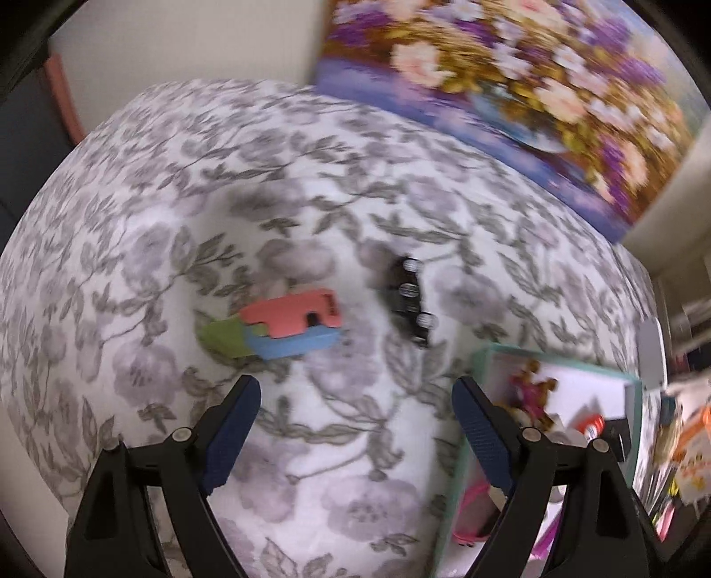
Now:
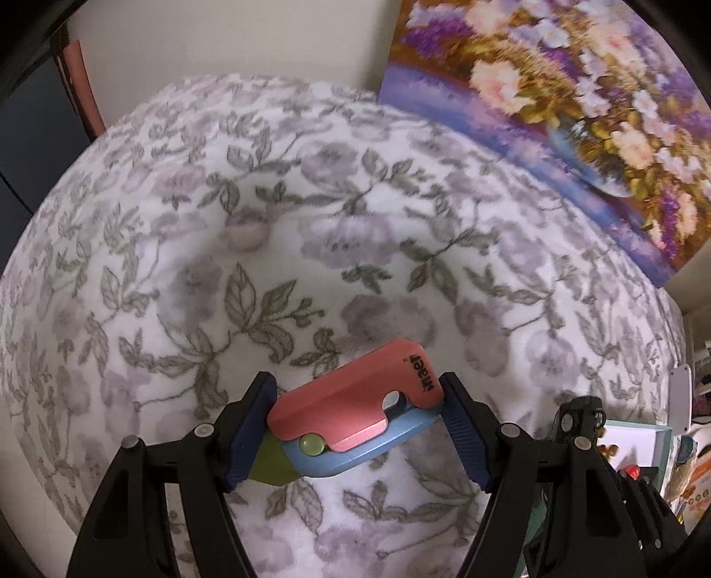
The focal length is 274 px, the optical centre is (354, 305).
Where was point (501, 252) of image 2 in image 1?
[410, 200]
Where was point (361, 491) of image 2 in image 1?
[267, 404]
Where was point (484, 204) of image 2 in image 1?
[399, 164]
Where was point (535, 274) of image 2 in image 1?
[447, 218]
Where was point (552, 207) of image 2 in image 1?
[478, 165]
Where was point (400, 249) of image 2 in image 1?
[310, 203]
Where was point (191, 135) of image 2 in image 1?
[156, 135]
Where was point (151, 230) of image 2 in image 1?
[121, 210]
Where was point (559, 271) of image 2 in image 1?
[475, 215]
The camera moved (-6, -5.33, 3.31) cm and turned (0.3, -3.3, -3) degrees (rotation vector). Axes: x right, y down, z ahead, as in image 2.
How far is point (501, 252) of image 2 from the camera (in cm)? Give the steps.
Same point in image 1: (410, 200)
Lens distortion: too large to triangulate
Depth ~ 22.8 cm
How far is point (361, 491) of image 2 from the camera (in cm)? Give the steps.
Same point in image 1: (267, 404)
Lens distortion: too large to triangulate
Depth ~ 15.1 cm
